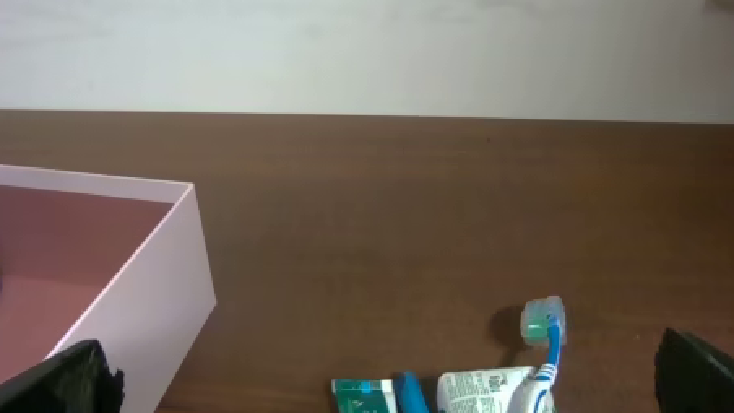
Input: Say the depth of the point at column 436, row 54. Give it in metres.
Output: 0.583 m.
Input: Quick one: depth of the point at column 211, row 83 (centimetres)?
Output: That's 61.2 cm.
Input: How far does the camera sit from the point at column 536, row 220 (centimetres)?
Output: About 44.2 cm.
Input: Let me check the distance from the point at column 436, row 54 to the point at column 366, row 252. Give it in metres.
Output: It comes to 0.284 m.
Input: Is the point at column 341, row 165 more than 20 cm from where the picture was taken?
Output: Yep
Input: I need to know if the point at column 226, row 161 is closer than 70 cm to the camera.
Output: Yep
